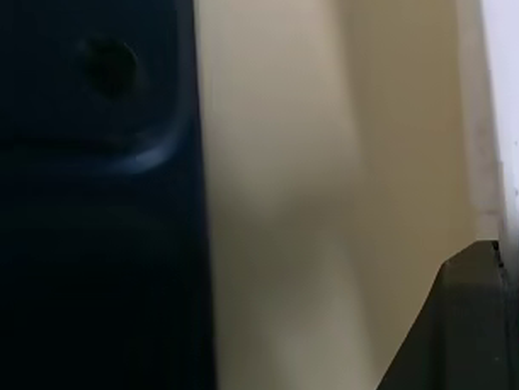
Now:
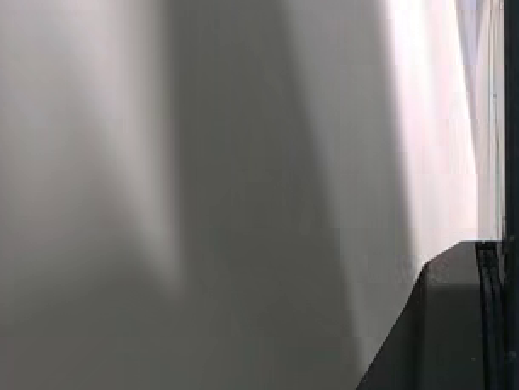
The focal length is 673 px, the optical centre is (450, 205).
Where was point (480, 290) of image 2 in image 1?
on the gripper
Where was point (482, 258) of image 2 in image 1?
on the gripper
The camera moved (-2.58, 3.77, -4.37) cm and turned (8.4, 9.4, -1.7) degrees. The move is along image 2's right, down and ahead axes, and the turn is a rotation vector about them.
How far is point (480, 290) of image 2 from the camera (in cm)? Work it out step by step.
In image 1: it moves with the camera, so can't triangulate
Depth by eye ≈ 7.7 cm
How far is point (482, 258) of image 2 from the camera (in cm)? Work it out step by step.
In image 1: it moves with the camera, so can't triangulate
Depth by eye ≈ 8.6 cm
